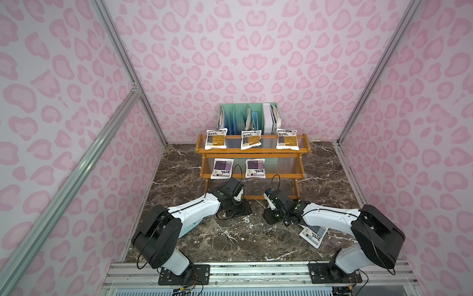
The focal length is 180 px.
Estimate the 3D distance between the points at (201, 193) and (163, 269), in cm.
37.3
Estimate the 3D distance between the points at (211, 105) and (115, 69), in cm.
46.4
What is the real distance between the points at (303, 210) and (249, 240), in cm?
33.7
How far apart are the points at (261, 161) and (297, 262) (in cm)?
47.3
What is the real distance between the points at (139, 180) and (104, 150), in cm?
33.7
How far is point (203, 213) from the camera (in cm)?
56.5
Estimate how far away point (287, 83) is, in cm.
97.5
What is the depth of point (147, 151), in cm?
109.4
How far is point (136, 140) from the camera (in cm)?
98.9
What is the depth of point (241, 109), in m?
1.08
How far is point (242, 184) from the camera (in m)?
0.73
